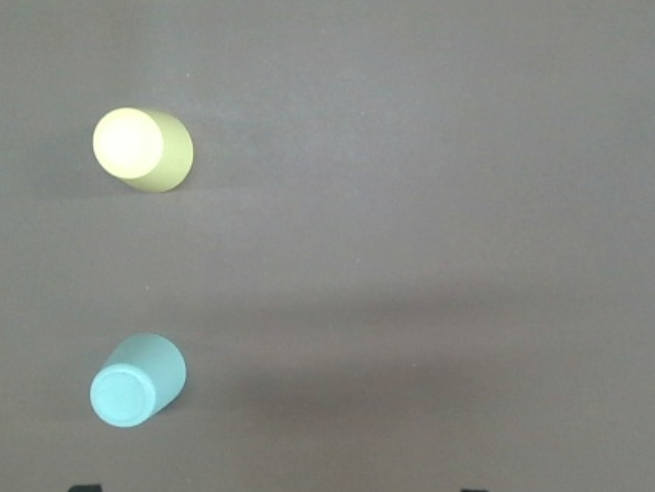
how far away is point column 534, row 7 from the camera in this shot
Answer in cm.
About 57.3 cm from the camera.
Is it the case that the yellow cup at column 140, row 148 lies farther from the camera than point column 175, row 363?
No.
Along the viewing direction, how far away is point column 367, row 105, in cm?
Around 57.5 cm.
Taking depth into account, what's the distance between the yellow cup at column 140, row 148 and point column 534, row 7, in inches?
~15.0 in
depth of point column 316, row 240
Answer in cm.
I'd estimate 58.2 cm.
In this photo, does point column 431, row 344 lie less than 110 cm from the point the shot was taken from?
Yes.
